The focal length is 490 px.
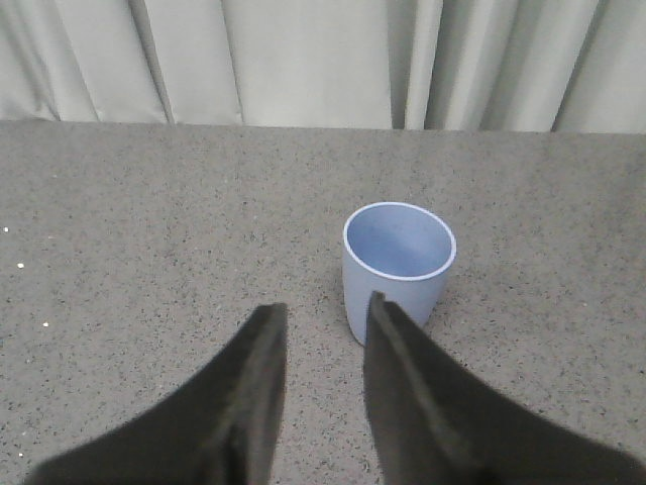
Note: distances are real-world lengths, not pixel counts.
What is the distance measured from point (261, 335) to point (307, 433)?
27.8 cm

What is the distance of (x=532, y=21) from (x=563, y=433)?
0.638 metres

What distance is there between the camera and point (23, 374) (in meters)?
0.373

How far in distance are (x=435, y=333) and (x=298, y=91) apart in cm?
35.3

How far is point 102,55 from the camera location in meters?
0.572

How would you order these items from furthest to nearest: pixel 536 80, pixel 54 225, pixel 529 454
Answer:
pixel 536 80
pixel 54 225
pixel 529 454

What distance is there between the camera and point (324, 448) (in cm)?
34.0

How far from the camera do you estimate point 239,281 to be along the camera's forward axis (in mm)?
447

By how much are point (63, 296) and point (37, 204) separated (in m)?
0.140

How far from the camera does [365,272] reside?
32.5 cm

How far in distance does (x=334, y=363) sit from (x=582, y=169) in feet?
1.339

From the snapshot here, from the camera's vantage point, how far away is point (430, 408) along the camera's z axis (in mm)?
74

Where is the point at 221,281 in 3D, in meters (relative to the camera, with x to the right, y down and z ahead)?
(-0.092, 0.055, 0.446)

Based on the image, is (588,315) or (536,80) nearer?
(588,315)

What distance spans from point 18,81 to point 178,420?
0.667 m

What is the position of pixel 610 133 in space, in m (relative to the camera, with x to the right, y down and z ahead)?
(0.380, -0.114, 0.662)

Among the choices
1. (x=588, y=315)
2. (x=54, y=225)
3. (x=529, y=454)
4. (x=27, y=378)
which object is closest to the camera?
(x=529, y=454)

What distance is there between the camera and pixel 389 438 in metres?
0.095

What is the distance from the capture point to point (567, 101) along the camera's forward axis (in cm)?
69.3

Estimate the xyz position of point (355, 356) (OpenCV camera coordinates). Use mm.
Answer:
(25, 108, 394)

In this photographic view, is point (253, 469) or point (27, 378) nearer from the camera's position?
point (253, 469)

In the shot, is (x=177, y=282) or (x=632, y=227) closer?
(x=177, y=282)

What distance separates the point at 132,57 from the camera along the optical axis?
0.573 meters
